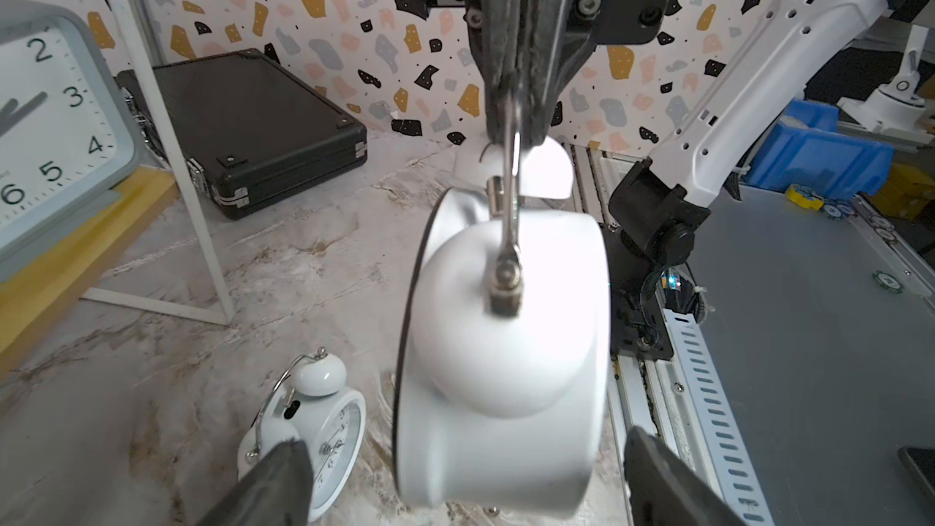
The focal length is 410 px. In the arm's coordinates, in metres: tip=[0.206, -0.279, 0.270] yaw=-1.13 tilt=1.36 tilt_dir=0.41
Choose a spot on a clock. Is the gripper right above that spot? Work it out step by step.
Clock: at (12, 144)
Going straight down, the gripper lands: below the image
Error right in the image ≈ -0.237 m
Error up in the image ≈ 0.153 m
Image right, in the arm's axes = (cos(yaw), sin(yaw)) = (cos(-1.13), sin(-1.13)) = (0.427, -0.904)
Image up, in the arm's axes = (-sin(yaw), cos(yaw)) = (0.904, 0.427)
Move = error right × image right + error up × image up = -0.237 × (0.427, -0.904) + 0.153 × (0.904, 0.427) = (0.037, 0.280) m
Goal = tip + move = (0.206, -0.279) + (0.037, 0.280) = (0.243, 0.001) m
Length of the move = √(0.037² + 0.280²) = 0.282 m
Lined up (within 0.02 m)? 0.282 ≥ 0.02, so no
